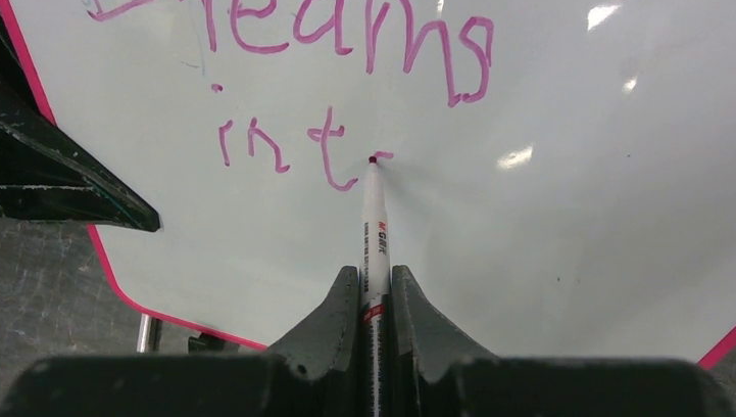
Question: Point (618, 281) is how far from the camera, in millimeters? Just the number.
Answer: 192

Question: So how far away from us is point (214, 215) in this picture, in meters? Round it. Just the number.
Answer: 0.24

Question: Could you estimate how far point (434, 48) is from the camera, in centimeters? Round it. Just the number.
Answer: 16

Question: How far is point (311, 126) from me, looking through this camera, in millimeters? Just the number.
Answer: 189

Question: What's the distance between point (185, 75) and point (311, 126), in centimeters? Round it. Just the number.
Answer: 6

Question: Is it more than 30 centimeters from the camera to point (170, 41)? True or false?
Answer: False

